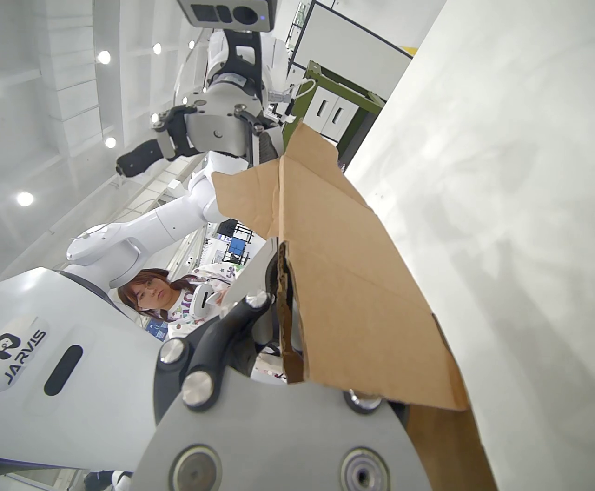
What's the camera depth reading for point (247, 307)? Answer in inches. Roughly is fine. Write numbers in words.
three inches
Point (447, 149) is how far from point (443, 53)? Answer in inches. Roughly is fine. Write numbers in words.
seven inches
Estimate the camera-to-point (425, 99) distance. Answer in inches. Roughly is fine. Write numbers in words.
thirteen inches
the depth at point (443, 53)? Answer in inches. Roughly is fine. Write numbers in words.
thirteen inches
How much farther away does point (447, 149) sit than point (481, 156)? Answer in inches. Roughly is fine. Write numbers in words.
two inches
